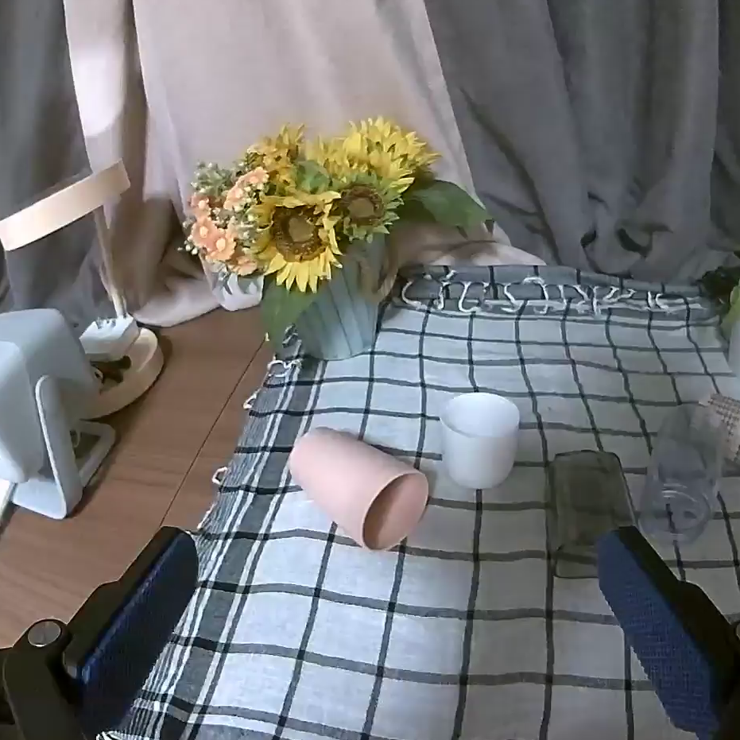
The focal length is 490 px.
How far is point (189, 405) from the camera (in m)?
0.550
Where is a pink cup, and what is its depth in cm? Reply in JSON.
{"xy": [359, 486], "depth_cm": 35.2}
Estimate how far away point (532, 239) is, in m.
0.664
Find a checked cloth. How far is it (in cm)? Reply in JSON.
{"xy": [403, 632], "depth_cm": 32.3}
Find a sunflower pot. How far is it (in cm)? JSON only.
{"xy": [336, 313], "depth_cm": 53.9}
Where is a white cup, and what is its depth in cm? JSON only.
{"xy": [480, 439], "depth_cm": 37.8}
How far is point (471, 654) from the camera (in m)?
0.305
